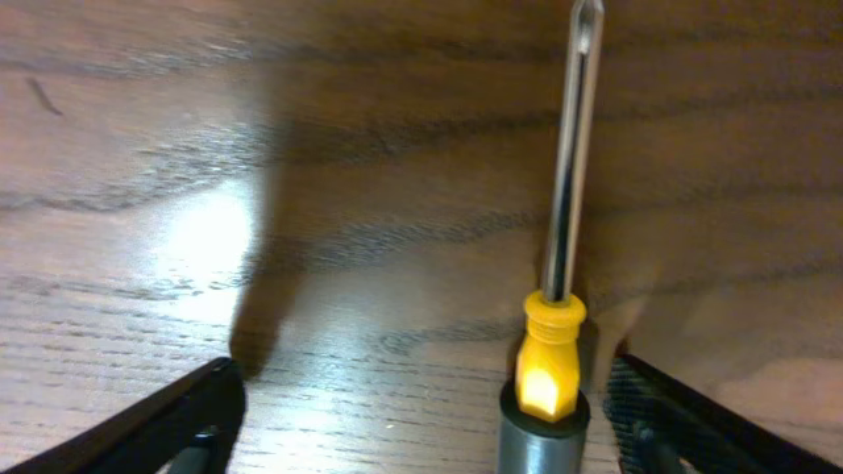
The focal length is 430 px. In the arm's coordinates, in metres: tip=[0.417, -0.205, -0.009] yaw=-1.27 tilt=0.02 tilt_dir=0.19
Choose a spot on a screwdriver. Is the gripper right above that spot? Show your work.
Screwdriver: at (553, 356)
Where the gripper would land: (416, 382)
Error right in the picture ~ 0.026 m
Error up in the picture ~ 0.017 m
Picture right, in the arm's axes = (cos(yaw), sin(yaw)) = (cos(-1.27), sin(-1.27)) = (0.296, -0.955)
Picture up, in the arm's axes = (-sin(yaw), cos(yaw)) = (0.955, 0.296)
Move = error right * picture right + error up * picture up = 0.026 * (0.296, -0.955) + 0.017 * (0.955, 0.296) = (0.024, -0.020) m
Target = tip + move = (0.417, -0.205) + (0.024, -0.020) = (0.441, -0.225) m
Length of the move = sqrt(0.024**2 + (-0.020)**2) = 0.031 m
Lined up (within 0.02 m)? 0.031 >= 0.02, so no
